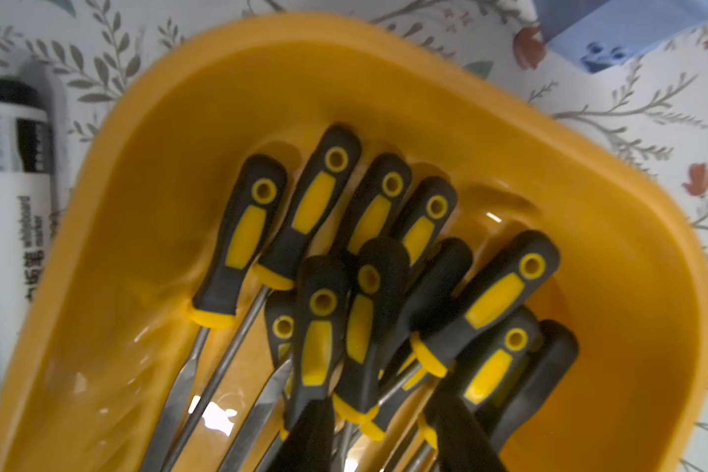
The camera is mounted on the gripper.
Tell me the sideways offset of the black cap relative to the end effector. Roughly is fine. Answer: 12 cm left
Along the approach direction, how far must the gripper still advance to reach the black cap? Roughly is fine. Answer: 5 cm
